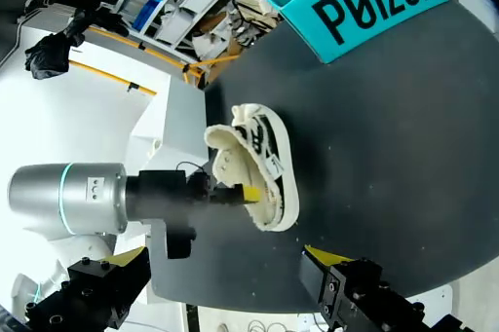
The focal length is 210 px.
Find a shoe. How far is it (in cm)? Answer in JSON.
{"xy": [254, 157], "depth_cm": 29.6}
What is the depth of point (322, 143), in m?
0.313
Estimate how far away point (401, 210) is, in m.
0.194
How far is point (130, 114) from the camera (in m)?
1.765
